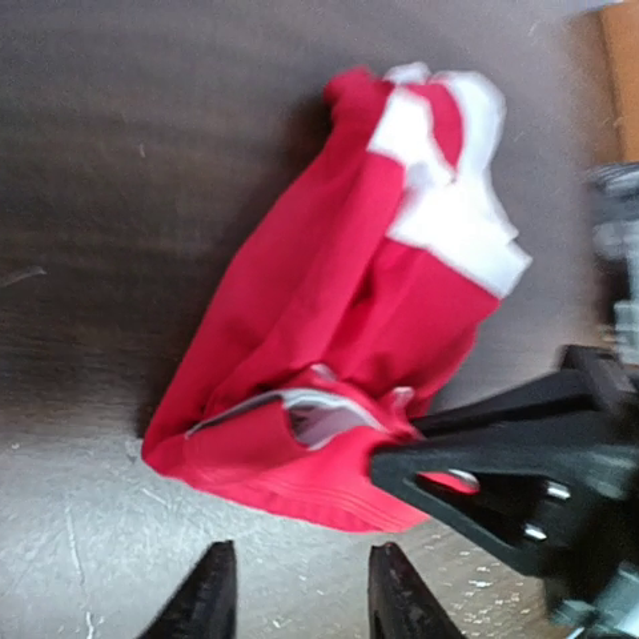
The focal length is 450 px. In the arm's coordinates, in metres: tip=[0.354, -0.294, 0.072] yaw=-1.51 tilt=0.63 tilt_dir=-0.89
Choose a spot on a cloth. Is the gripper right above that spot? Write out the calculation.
Cloth: pixel (293, 340)
Going straight down, the gripper lands at: (227, 485)
Error right in the picture ≈ 0.020 m
Error up in the picture ≈ 0.046 m
Picture right, in the arm's axes = (cos(yaw), sin(yaw)) = (cos(-1.51), sin(-1.51)) = (0.061, -0.998)
Picture up, in the arm's axes = (-sin(yaw), cos(yaw)) = (0.998, 0.061)
Move = error right × picture right + error up × picture up = 0.020 × (0.061, -0.998) + 0.046 × (0.998, 0.061) = (0.047, -0.017) m
Goal = tip + move = (0.354, -0.294) + (0.047, -0.017) = (0.401, -0.311) m
Distance to move = √(0.047² + (-0.017)²) = 0.050 m
Lined up (within 0.02 m)? 0.050 ≥ 0.02, so no
